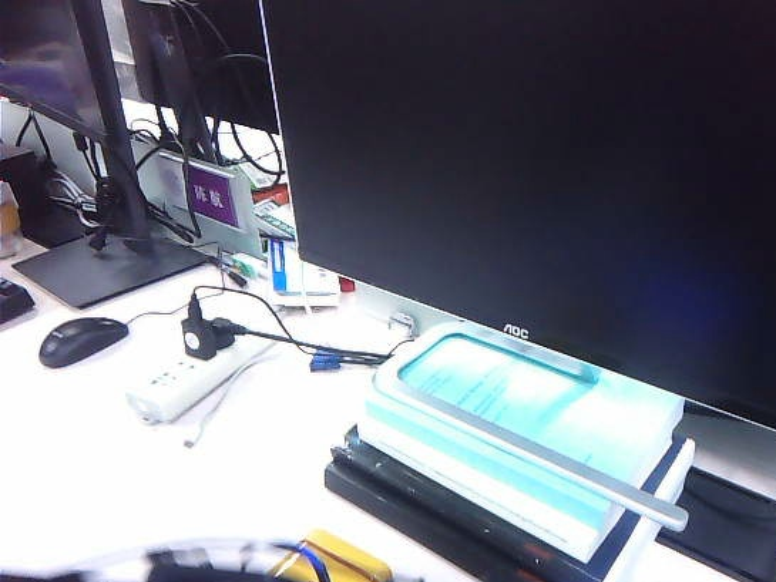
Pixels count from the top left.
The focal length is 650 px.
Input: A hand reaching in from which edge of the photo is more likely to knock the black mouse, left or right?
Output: left
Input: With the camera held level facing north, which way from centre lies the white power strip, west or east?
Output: west
